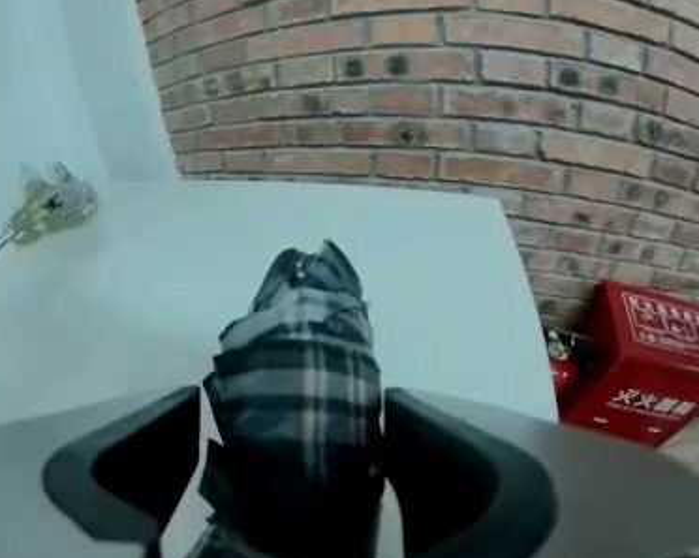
I'm wondering how far the spot at pixel x=134, y=331 is from the folded plaid umbrella seen at x=297, y=354. I need it in inches. A rough figure will do.
=> Approx. 7 inches.
For this image, determine the depth of the spot at pixel x=134, y=331. I need it in inches. A rough figure will do.
=> Approx. 7 inches.
Are the camera and the folded plaid umbrella seen at x=297, y=354 separated by more than 4.6 inches?
=> No.
What's the distance between the spot at pixel x=213, y=21 and the spot at pixel x=70, y=72, in inches? A rough figure will do.
=> Approx. 13 inches.
Estimate the distance between the camera and the spot at pixel x=213, y=21. I need it in inches. A rough figure will do.
=> Approx. 16 inches.
